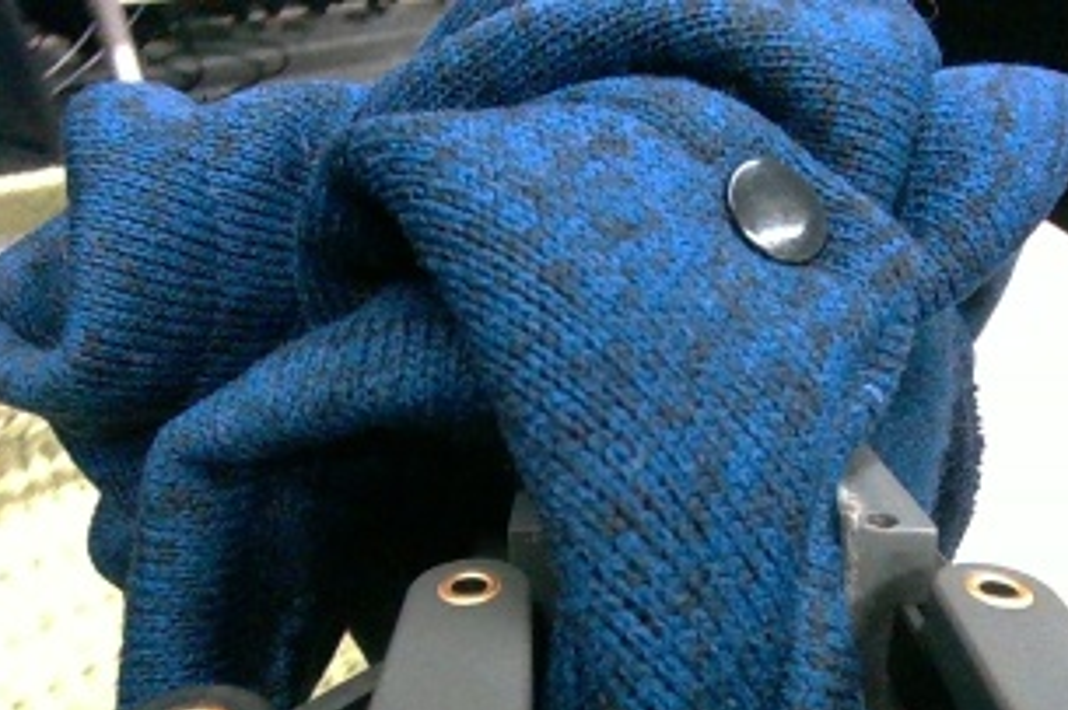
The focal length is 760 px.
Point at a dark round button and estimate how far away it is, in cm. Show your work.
Position in the image: (775, 208)
Edge pixels: (736, 170), (817, 252)
Apparent size = √((817 - 736)² + (252 - 170)²) = 115 px
True size ≈ 1.1 cm
Distance from the camera = focal length × true size / apparent size = 760 × 1.1 / 115 = 7.3 cm
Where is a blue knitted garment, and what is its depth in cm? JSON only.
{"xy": [400, 295], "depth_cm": 8.0}
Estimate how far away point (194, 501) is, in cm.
8.3
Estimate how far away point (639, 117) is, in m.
0.073
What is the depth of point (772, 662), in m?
0.064
